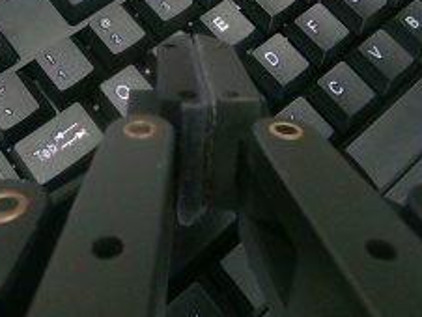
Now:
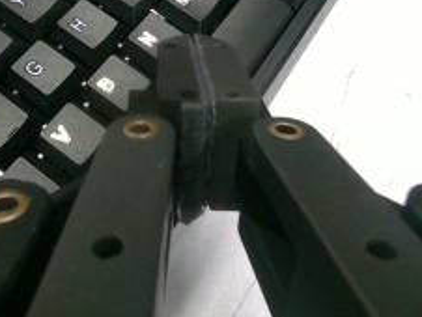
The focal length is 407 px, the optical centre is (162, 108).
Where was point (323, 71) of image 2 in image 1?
out of view
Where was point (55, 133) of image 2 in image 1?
[371, 49]
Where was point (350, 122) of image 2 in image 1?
out of view
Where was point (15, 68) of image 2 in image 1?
out of view
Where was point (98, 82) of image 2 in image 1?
[406, 18]
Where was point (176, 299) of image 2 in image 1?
out of view
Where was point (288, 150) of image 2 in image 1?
on the gripper
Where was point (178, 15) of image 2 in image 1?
out of view
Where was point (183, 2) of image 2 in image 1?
out of view
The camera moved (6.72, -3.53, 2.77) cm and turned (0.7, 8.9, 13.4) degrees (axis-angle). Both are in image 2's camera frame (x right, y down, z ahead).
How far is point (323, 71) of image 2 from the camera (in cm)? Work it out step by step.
In image 1: out of view, so can't triangulate
Estimated depth ~ 14.6 cm
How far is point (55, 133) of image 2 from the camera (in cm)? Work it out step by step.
In image 1: (371, 49)
Lens distortion: small
With the camera's turn undone = (371, 49) rotated by (-0.7, -8.9, -13.4) degrees = (280, 21)
Disparity in x = 280 - 55 = 225 px
Pixels from centre = 280 - 162 = 118 px
Depth = (focal length * move right - pixels from centre * move ahead) / disparity = (407 * 6.72 - 118 * 2.77) / 225 = (2735.04 - 326.86) / 225 = 2408.18 / 225 = 10.7 cm
